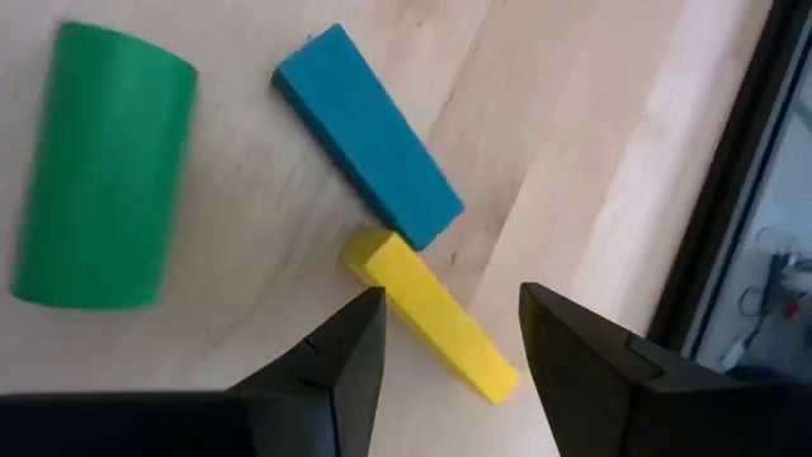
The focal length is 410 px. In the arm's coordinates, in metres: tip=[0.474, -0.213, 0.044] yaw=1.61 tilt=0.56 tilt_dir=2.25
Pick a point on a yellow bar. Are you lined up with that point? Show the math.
Yellow bar: at (382, 259)
Where the gripper would land: (413, 287)
Gap right in the image ~ -0.011 m
Gap up in the image ~ 0.009 m
Image right, in the arm's axes = (cos(yaw), sin(yaw)) = (cos(1.61), sin(1.61)) = (-0.039, 0.999)
Image up, in the arm's axes = (-sin(yaw), cos(yaw)) = (-0.999, -0.039)
Move = gap right * image right + gap up * image up = -0.011 * (-0.039, 0.999) + 0.009 * (-0.999, -0.039) = (-0.009, -0.011) m
New position = tip + move = (0.474, -0.213) + (-0.009, -0.011) = (0.465, -0.224) m
Length of the move = sqrt((-0.009)**2 + (-0.011)**2) = 0.014 m
Lined up (within 0.02 m)? 0.014 < 0.02, so yes
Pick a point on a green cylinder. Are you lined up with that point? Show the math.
Green cylinder: at (119, 89)
Where the gripper would land: (413, 287)
Gap right in the image ~ -0.075 m
Gap up in the image ~ 0.049 m
Image right, in the arm's axes = (cos(yaw), sin(yaw)) = (cos(1.61), sin(1.61)) = (-0.039, 0.999)
Image up, in the arm's axes = (-sin(yaw), cos(yaw)) = (-0.999, -0.039)
Move = gap right * image right + gap up * image up = -0.075 * (-0.039, 0.999) + 0.049 * (-0.999, -0.039) = (-0.046, -0.077) m
New position = tip + move = (0.474, -0.213) + (-0.046, -0.077) = (0.428, -0.290) m
Length of the move = sqrt((-0.046)**2 + (-0.077)**2) = 0.090 m
Lined up (within 0.02 m)? 0.090 >= 0.02, so no
